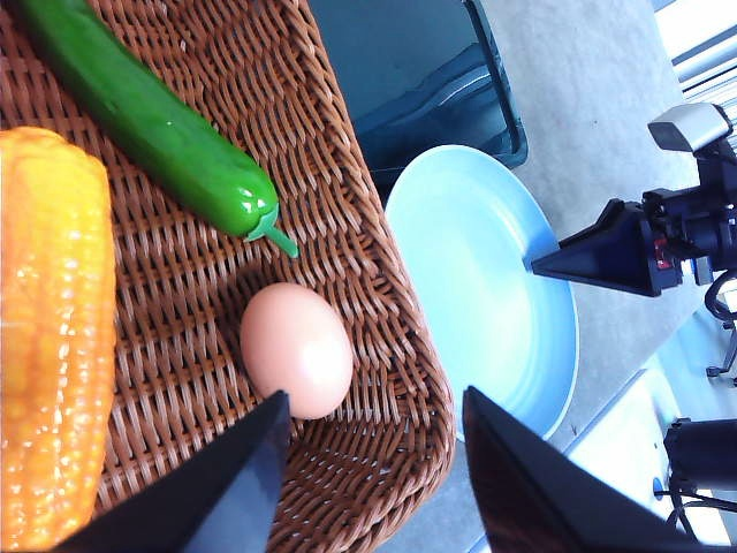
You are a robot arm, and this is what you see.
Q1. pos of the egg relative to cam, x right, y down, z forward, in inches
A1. (-1.4, 1.1, 8.2)

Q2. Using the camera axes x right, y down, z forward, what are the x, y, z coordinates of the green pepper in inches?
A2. (-2.6, -1.5, 8.2)

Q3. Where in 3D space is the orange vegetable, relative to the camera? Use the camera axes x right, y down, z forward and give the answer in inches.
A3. (-3.6, 0.3, 5.8)

